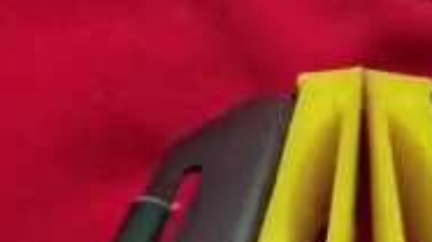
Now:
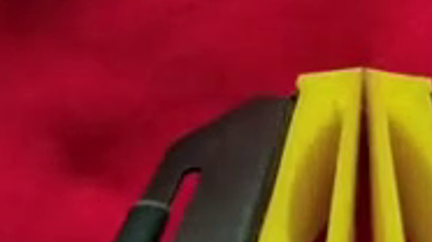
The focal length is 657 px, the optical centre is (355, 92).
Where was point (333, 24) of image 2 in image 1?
out of view
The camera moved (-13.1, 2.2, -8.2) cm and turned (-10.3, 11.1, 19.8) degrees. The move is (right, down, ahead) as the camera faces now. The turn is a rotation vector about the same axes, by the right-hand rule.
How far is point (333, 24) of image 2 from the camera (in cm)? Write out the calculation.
In image 1: out of view, so can't triangulate
Estimated depth ≈ 19.3 cm
